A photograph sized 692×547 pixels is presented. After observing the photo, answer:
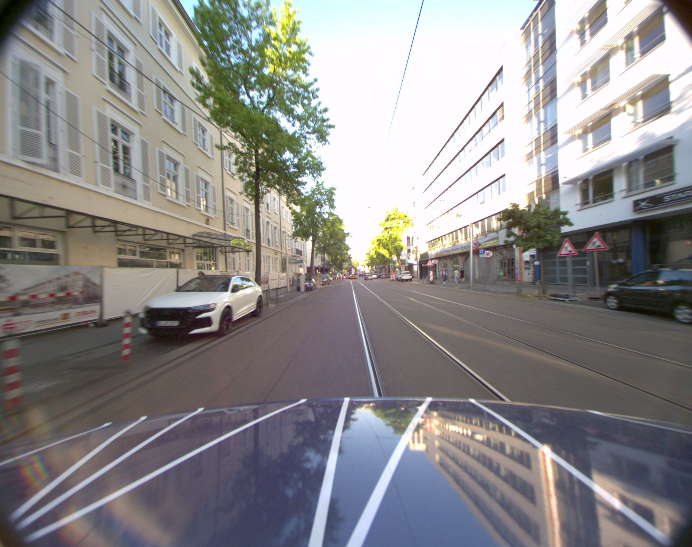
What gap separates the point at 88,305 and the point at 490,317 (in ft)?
43.4

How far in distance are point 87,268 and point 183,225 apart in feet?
18.3

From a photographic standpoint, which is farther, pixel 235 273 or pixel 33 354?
pixel 235 273

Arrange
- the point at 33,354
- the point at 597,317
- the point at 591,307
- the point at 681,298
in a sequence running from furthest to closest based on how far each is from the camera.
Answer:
the point at 591,307, the point at 597,317, the point at 681,298, the point at 33,354

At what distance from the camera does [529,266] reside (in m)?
19.6

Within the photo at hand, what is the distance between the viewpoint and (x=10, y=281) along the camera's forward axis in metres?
5.97

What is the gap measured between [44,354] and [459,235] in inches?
1319

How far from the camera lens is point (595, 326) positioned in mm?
6703

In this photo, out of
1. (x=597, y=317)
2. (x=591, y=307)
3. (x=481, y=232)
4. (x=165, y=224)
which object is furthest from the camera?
(x=481, y=232)

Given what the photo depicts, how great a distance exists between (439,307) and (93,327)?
1292 cm

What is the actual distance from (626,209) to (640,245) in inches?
76.6

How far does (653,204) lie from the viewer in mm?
10866

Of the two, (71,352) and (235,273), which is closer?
(71,352)

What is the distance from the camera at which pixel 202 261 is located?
1539cm

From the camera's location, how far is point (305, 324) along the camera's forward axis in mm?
8299

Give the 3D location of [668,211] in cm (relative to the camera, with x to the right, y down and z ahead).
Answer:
(1386, -279, 1048)

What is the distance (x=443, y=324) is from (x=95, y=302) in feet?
36.8

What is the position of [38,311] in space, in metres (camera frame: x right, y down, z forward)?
(-8.23, 0.94, 6.48)

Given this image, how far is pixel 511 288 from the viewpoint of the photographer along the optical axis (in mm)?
19134

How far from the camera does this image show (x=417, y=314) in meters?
9.35

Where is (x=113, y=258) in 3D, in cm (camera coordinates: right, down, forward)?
(-899, -68, 932)

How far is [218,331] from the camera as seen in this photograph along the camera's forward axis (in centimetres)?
648

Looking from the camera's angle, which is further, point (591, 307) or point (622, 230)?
point (622, 230)
